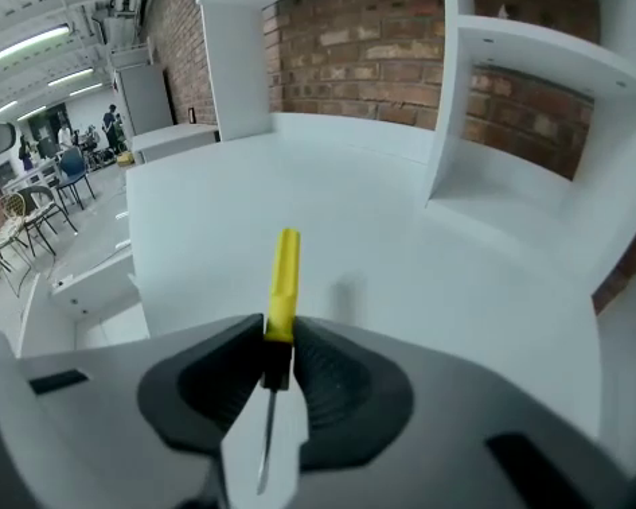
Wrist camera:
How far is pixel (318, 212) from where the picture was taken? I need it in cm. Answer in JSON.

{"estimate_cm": 29.0}

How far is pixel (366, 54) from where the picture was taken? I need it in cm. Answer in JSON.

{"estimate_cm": 42.2}

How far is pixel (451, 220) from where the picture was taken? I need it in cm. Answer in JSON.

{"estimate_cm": 27.4}

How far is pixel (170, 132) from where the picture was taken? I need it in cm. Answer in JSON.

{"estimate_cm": 112.7}

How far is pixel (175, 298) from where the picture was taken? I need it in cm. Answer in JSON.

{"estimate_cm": 17.5}

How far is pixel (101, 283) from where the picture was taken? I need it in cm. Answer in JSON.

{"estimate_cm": 23.8}

